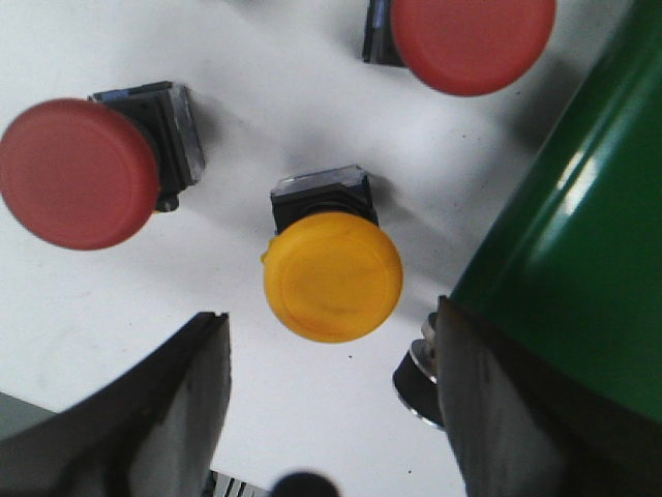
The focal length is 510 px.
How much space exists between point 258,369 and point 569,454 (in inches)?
7.07

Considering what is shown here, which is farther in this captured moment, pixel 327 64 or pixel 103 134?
pixel 327 64

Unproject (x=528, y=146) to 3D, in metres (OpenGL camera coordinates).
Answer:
(0.078, 0.032, -0.204)

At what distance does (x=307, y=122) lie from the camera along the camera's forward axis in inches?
7.76

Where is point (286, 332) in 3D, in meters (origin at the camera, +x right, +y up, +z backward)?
(-0.020, -0.048, -0.226)

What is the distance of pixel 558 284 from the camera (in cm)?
14.4

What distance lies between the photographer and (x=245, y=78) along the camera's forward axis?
0.19 meters

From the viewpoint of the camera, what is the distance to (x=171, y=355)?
9.5 centimetres

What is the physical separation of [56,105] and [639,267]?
15.8 cm

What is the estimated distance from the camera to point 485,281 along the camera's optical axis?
0.486 ft

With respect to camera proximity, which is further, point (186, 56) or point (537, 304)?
point (186, 56)

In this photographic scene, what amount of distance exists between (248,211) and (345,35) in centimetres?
7.8

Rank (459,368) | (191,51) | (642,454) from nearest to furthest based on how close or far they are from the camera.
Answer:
(642,454), (459,368), (191,51)

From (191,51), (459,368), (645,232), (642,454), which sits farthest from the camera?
(191,51)

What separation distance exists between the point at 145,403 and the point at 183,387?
0.034ft

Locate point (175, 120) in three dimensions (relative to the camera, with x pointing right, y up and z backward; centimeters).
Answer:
(-5.2, 3.5, -16.8)

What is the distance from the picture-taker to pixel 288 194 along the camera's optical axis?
0.18 meters

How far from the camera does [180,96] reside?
0.599 ft

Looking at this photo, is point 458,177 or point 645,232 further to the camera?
point 458,177

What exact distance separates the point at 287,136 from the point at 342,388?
0.391 feet

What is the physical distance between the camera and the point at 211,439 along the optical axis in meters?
0.11

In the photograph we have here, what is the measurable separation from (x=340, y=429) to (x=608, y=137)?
0.18 metres

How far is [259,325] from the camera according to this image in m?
0.22
